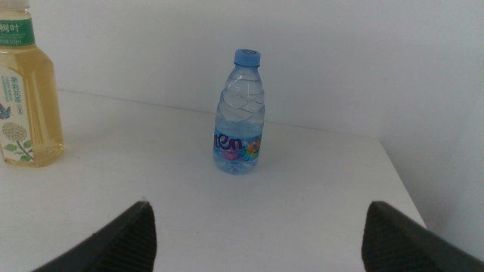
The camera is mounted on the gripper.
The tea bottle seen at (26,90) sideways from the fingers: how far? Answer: left 24.8 centimeters
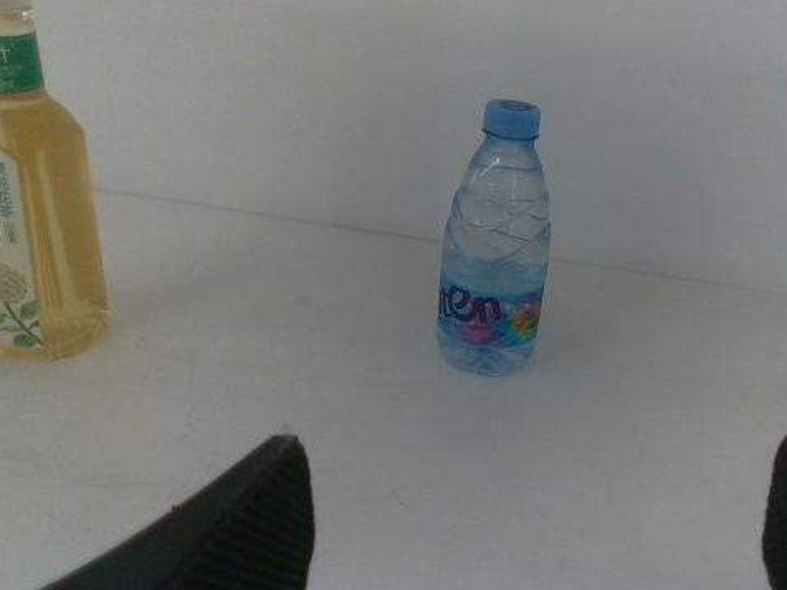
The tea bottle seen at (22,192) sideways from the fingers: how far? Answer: left 25.0 centimeters
